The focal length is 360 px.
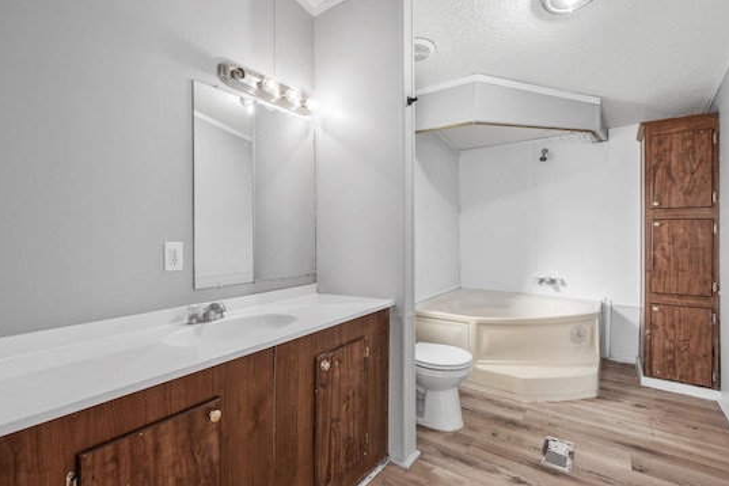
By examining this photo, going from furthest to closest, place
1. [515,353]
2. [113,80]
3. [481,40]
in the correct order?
[515,353]
[481,40]
[113,80]

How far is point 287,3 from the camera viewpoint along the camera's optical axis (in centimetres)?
192

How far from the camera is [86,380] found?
2.83 ft

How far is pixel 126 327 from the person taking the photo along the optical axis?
1.26m

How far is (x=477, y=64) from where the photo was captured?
2554mm

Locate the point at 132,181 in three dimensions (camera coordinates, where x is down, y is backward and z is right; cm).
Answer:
(-22, -127, -84)

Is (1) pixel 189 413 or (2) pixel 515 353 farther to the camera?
(2) pixel 515 353

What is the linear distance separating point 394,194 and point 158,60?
115 cm

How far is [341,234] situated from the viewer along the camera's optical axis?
2.01 metres

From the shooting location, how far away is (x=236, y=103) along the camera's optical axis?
166 cm

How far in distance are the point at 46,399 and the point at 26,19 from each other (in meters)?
1.08

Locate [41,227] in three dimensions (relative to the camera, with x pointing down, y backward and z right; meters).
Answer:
(-0.05, -1.06, -0.97)

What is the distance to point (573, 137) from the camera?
3.68m

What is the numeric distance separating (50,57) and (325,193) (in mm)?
1265

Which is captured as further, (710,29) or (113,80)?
(710,29)

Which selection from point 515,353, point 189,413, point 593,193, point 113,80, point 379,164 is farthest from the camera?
point 593,193

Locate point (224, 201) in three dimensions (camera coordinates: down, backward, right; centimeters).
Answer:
(-19, -162, -64)

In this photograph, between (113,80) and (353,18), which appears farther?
(353,18)

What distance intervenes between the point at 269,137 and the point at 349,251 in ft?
2.42

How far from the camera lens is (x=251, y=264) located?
175cm

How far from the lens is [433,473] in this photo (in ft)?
6.03

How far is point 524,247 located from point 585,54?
2.12 m

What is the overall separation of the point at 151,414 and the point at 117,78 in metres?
1.11
